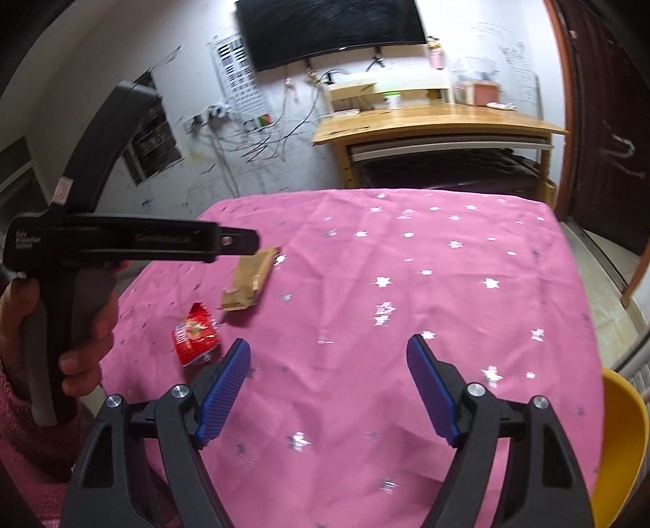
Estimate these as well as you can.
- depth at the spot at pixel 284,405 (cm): 14.1
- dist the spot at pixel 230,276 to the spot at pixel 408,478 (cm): 24.9
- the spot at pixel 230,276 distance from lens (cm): 26.2
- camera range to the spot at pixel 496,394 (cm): 10.9
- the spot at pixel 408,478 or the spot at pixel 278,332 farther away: spot at pixel 278,332
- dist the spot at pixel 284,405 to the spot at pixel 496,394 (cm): 13.1
